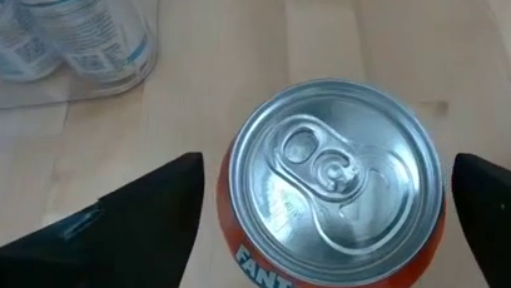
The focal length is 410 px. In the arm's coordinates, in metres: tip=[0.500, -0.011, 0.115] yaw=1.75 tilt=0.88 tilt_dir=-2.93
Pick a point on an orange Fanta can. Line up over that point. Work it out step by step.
Orange Fanta can: at (331, 193)
Going straight down, the gripper lands at: (315, 172)
Error right in the picture: about 0.003 m
Error up in the picture: about -0.008 m
Picture right, in the arm's axes = (cos(yaw), sin(yaw)) = (cos(1.75), sin(1.75)) = (-0.178, 0.984)
Picture up, in the arm's axes = (-sin(yaw), cos(yaw)) = (-0.984, -0.178)
Move = error right * picture right + error up * picture up = 0.003 * (-0.178, 0.984) + (-0.008) * (-0.984, -0.178) = (0.007, 0.004) m
Goal = tip + move = (0.500, -0.011) + (0.007, 0.004) = (0.507, -0.007) m
Distance to move = sqrt(0.007^2 + 0.004^2) = 0.008 m
Lined up before moving (within 0.02 m)? 0.008 < 0.02, so yes
